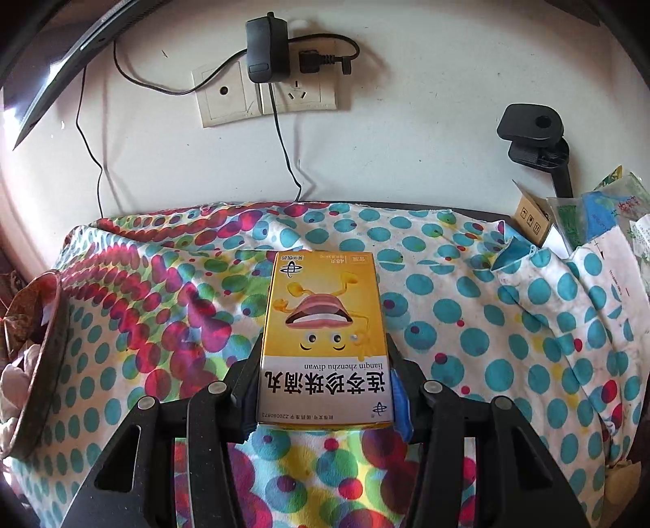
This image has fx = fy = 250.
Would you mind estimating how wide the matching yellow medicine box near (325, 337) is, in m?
Approx. 0.050 metres.
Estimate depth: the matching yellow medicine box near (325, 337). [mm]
Approx. 98 millimetres.
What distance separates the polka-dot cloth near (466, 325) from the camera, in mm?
Approx. 167 millimetres.
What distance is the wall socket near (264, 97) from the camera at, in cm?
Approx. 21.9 centimetres.
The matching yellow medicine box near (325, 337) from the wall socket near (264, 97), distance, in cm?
Approx. 26.0 centimetres.
